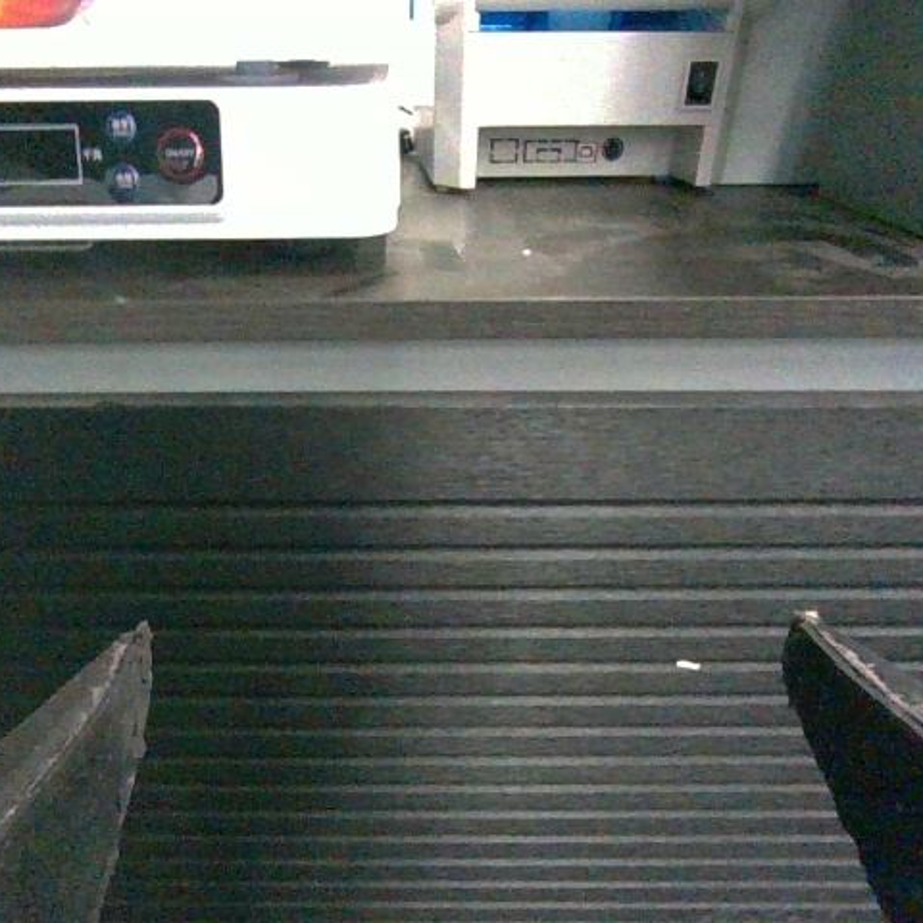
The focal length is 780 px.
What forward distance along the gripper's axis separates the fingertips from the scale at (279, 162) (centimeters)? 23 centimeters.
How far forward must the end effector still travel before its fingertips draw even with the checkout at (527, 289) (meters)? 0.22 meters.
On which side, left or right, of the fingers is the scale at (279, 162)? Left.
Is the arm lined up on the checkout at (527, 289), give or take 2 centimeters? No.
